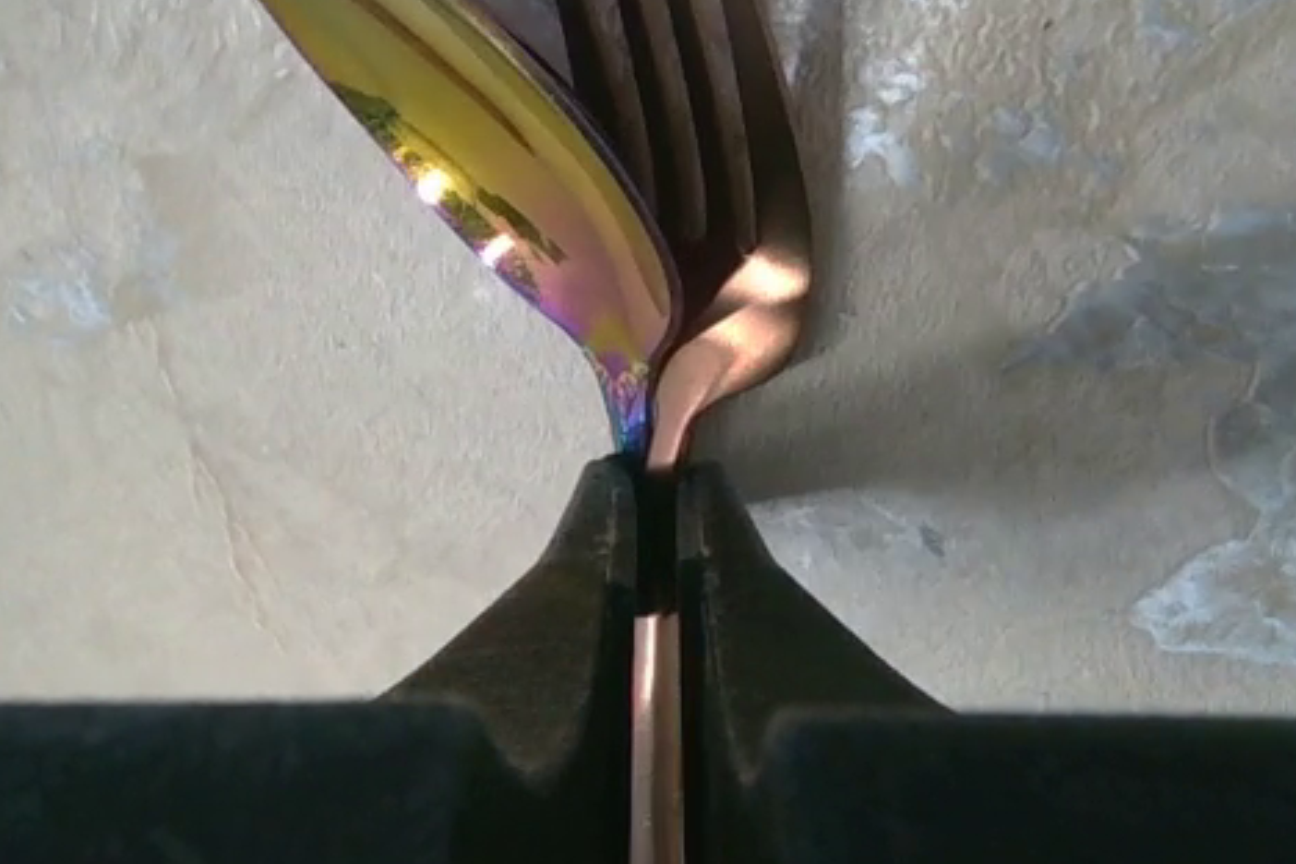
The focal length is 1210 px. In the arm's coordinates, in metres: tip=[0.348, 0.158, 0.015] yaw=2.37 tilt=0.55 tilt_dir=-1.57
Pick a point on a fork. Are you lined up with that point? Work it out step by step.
Fork: pixel (721, 192)
Spot straight below the gripper: (675, 467)
Gap right in the picture ≈ 0.007 m
Gap up in the picture ≈ 0.040 m
Picture right, in the arm's axes = (cos(yaw), sin(yaw)) = (cos(2.37), sin(2.37)) = (-0.717, 0.697)
Picture up, in the arm's axes = (-sin(yaw), cos(yaw)) = (-0.697, -0.717)
Move = gap right * picture right + gap up * picture up = 0.007 * (-0.717, 0.697) + 0.040 * (-0.697, -0.717) = (-0.033, -0.024) m
New position = tip + move = (0.348, 0.158) + (-0.033, -0.024) = (0.315, 0.134) m
Distance to move = sqrt((-0.033)^2 + (-0.024)^2) = 0.041 m
Lined up (within 0.02 m)? 0.041 >= 0.02, so no
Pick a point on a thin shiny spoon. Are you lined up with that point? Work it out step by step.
Thin shiny spoon: pixel (458, 103)
Spot straight below the gripper: (675, 467)
Gap right in the picture ≈ -0.017 m
Gap up in the picture ≈ 0.050 m
Picture right, in the arm's axes = (cos(yaw), sin(yaw)) = (cos(2.37), sin(2.37)) = (-0.717, 0.697)
Picture up, in the arm's axes = (-sin(yaw), cos(yaw)) = (-0.697, -0.717)
Move = gap right * picture right + gap up * picture up = -0.017 * (-0.717, 0.697) + 0.050 * (-0.697, -0.717) = (-0.023, -0.048) m
New position = tip + move = (0.348, 0.158) + (-0.023, -0.048) = (0.325, 0.110) m
Distance to move = sqrt((-0.023)^2 + (-0.048)^2) = 0.053 m
Lined up (within 0.02 m)? 0.053 >= 0.02, so no
